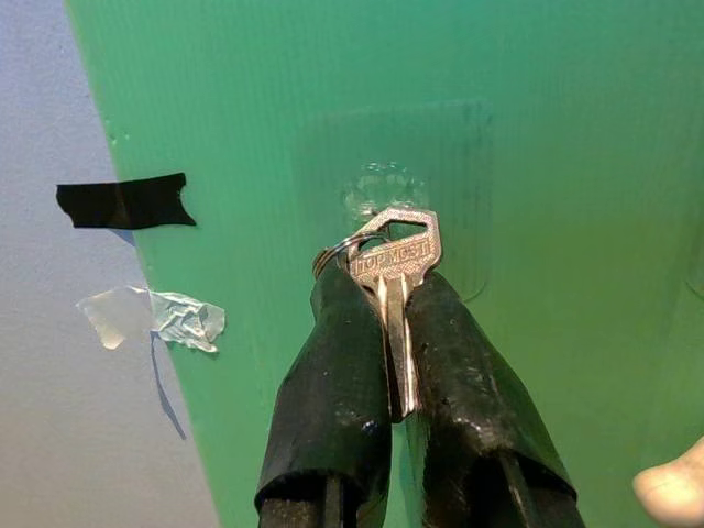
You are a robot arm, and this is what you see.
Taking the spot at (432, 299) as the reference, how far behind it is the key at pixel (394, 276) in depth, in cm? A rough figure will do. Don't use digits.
Two centimetres
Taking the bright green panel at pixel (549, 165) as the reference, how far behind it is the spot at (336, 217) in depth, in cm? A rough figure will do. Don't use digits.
Two centimetres
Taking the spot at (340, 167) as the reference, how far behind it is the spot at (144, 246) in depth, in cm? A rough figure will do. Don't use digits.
Four centimetres
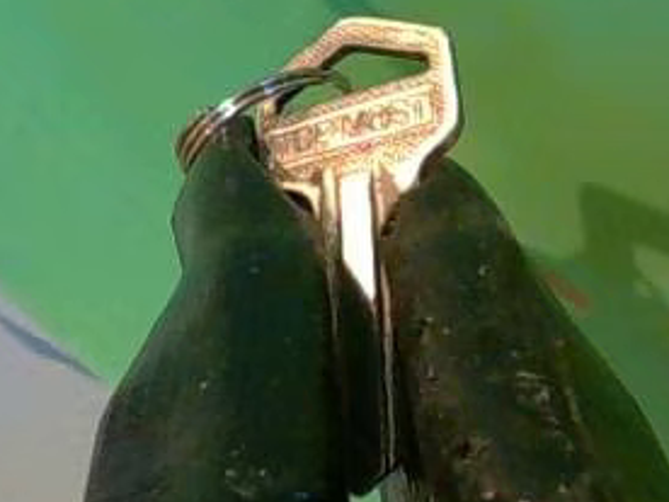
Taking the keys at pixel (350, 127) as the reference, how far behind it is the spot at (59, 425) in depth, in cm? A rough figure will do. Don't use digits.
Fourteen centimetres
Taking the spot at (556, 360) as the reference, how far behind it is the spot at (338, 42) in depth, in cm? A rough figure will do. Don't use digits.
Four centimetres
